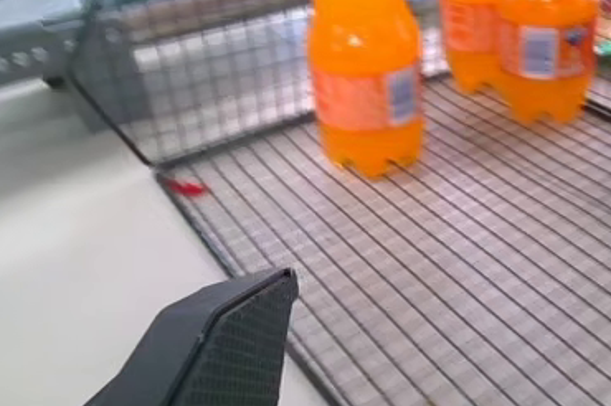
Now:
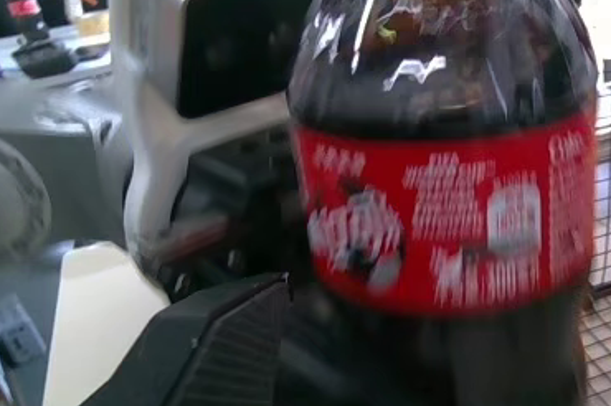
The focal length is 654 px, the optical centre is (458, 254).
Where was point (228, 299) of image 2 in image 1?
on the gripper
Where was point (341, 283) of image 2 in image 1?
out of view
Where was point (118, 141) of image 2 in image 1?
out of view
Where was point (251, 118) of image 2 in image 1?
out of view
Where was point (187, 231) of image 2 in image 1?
out of view
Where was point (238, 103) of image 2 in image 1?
out of view
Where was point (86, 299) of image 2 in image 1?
out of view
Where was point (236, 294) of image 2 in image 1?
on the gripper
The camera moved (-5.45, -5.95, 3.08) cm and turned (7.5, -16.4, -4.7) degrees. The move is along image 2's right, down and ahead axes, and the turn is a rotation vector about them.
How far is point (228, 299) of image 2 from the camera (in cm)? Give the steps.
In image 1: it moves with the camera, so can't triangulate
Depth by eye ≈ 8.4 cm
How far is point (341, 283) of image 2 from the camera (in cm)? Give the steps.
In image 1: out of view, so can't triangulate
Depth by eye ≈ 12.9 cm
